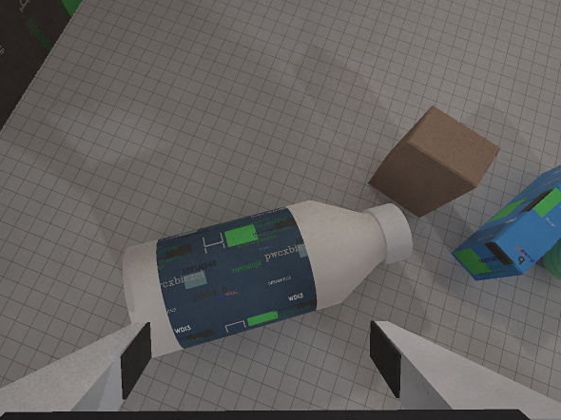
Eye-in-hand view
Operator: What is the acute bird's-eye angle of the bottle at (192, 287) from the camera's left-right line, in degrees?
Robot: 16 deg
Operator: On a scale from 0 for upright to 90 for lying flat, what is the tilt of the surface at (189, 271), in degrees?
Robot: 80 deg
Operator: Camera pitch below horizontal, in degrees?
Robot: 74 deg
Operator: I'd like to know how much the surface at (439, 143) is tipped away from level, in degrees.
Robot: 0 deg
